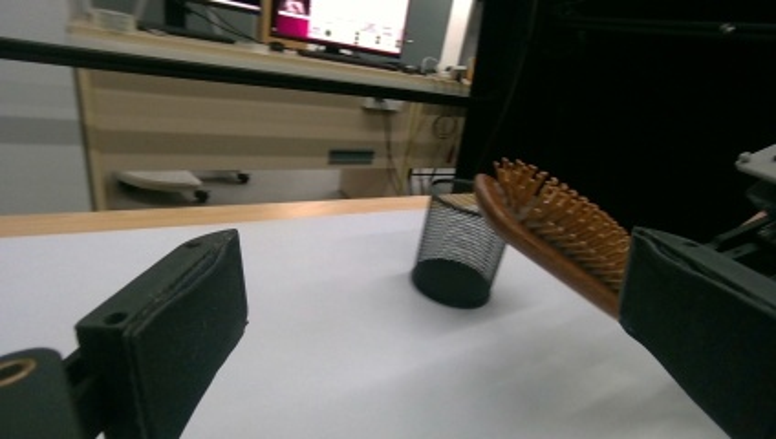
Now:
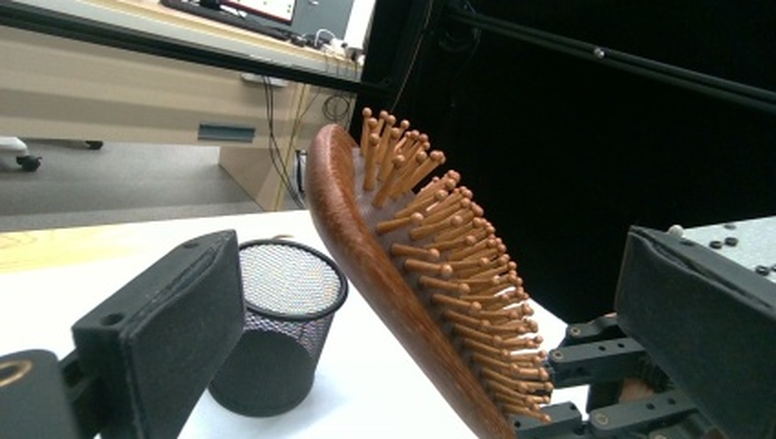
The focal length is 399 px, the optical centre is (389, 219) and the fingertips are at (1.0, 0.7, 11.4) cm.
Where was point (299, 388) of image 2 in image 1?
[482, 295]
